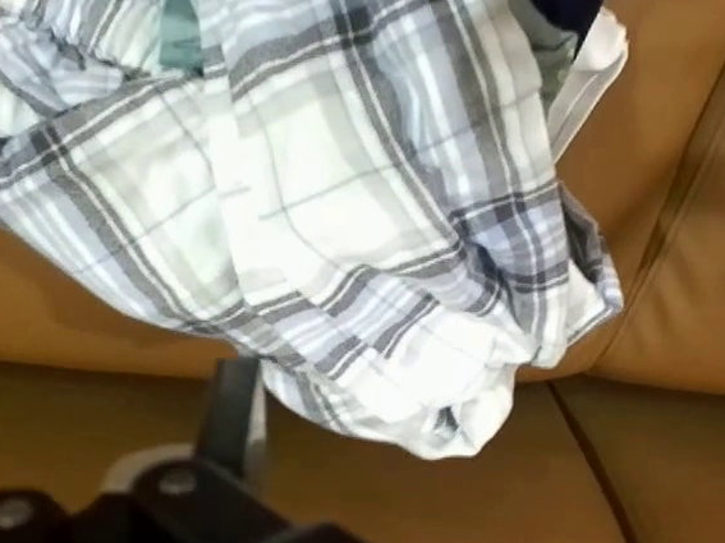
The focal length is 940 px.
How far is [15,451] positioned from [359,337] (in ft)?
1.17

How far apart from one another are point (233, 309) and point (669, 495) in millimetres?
498

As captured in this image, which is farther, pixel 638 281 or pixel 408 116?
pixel 638 281

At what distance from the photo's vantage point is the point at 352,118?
0.37m

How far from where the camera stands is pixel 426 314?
437mm

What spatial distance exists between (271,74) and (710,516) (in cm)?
57.9

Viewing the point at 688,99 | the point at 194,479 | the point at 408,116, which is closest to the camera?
the point at 194,479

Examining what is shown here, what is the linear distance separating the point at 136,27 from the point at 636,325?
520 millimetres

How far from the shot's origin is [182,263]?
429 mm

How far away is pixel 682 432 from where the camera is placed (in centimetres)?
83.4

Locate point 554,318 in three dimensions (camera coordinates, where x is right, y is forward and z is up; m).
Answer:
(0.092, 0.451, -0.023)

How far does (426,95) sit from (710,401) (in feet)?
2.02

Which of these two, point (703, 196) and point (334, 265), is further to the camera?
point (703, 196)

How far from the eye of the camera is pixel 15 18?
0.44m

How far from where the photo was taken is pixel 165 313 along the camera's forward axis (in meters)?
0.44

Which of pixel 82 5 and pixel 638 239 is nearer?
pixel 82 5

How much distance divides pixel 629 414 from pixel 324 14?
59.0 centimetres

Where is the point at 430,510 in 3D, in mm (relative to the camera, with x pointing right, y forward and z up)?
(52, 714, -183)

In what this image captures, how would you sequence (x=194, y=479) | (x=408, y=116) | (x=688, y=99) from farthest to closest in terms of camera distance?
1. (x=688, y=99)
2. (x=408, y=116)
3. (x=194, y=479)

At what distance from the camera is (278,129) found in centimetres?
37.4

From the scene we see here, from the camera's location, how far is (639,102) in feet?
2.20

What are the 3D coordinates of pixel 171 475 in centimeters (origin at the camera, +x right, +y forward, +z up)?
(-2.3, 11.4, -2.5)

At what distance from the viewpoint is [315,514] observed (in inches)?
26.97
